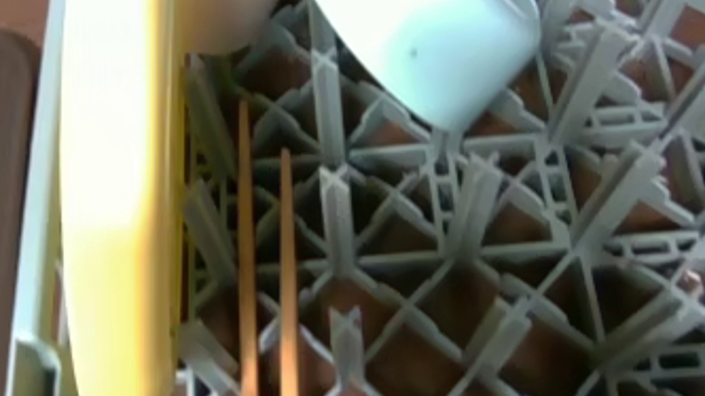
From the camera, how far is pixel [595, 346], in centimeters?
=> Roughly 29.6 centimeters from the viewpoint.
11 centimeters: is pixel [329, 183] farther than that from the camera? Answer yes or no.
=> yes
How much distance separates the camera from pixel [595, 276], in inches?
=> Around 12.5 inches.
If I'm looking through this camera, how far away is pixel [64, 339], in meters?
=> Around 0.239 meters.
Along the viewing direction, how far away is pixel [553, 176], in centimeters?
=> 33.5 centimeters, roughly.
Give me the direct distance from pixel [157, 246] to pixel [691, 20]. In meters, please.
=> They're about 0.323 meters apart.
